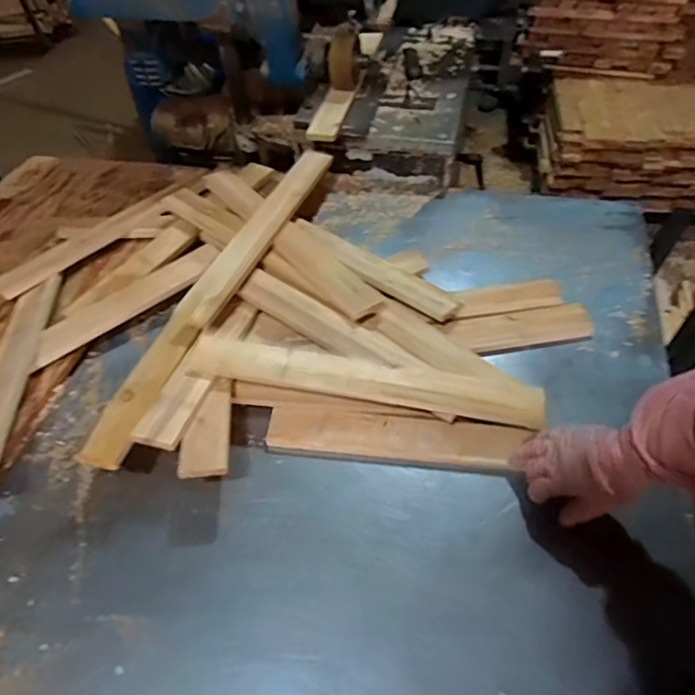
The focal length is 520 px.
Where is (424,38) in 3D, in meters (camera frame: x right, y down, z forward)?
(0.189, -0.759, 1.258)

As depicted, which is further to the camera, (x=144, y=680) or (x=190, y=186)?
(x=190, y=186)

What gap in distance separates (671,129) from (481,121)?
84.9 centimetres

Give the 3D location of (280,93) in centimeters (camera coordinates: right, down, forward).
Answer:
(-16.8, -63.6, 127.6)

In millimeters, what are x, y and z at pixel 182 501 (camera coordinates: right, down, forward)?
(-220, 205, 689)

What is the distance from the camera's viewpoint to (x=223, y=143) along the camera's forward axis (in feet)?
4.659

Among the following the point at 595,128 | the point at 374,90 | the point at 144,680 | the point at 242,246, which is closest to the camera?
the point at 144,680

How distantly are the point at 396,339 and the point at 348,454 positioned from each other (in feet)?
0.630

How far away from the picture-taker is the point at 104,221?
1.008 m

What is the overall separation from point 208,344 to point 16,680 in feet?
1.461

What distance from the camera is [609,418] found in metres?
0.736

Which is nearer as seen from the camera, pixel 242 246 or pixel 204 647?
pixel 204 647

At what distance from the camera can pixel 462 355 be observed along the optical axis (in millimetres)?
751

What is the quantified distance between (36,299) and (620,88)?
1796 millimetres

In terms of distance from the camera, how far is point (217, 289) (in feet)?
2.565

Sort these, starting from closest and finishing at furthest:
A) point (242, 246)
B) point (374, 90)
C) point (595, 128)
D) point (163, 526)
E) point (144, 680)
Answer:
point (144, 680) → point (163, 526) → point (242, 246) → point (374, 90) → point (595, 128)

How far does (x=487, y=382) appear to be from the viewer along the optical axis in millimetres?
721

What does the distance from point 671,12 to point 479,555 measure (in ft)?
5.630

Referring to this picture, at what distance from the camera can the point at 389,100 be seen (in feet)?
3.569

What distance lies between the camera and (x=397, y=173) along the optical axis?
1.080m

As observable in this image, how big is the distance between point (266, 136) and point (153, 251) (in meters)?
0.385

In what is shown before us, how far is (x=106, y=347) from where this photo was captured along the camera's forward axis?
0.859 m

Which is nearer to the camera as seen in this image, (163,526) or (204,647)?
(204,647)
